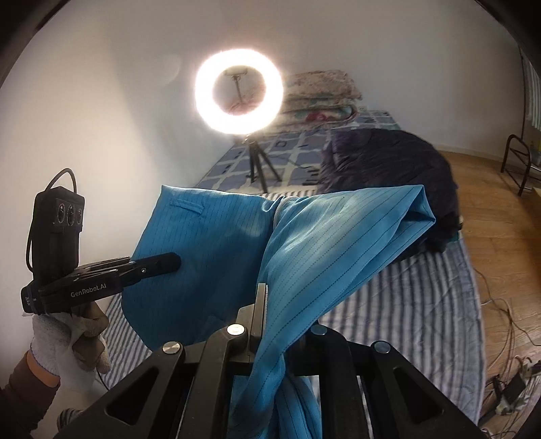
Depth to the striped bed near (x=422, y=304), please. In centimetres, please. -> I'd estimate 26.2 centimetres.
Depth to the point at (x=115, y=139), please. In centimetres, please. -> I'd estimate 54.6 centimetres.
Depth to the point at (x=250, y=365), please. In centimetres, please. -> I'd estimate 6.2 centimetres.
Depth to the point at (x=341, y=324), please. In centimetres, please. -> I'd estimate 29.4 centimetres.
